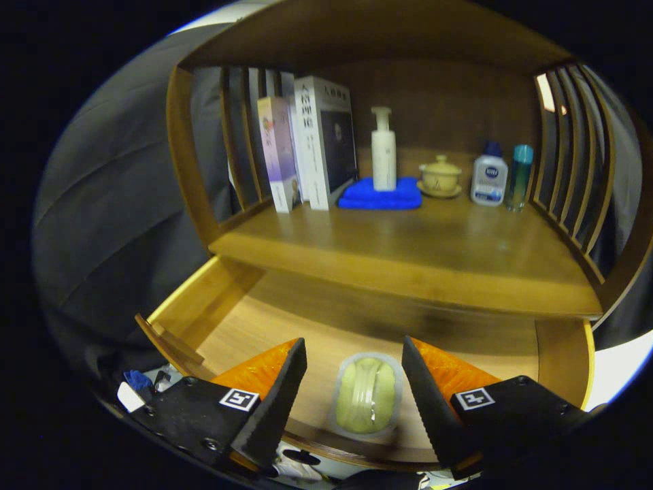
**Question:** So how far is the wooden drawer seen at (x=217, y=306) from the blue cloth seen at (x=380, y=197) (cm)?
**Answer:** About 32.8 centimetres

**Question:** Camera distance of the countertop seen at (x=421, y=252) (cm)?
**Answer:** About 22.8 centimetres

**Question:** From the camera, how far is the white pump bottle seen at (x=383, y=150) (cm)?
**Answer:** About 34.1 centimetres

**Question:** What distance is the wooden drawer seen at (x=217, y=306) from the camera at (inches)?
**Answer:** About 12.3 inches

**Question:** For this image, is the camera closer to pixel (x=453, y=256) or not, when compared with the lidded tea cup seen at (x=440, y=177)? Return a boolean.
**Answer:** True

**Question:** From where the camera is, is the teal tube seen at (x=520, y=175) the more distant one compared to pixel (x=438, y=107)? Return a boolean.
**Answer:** False

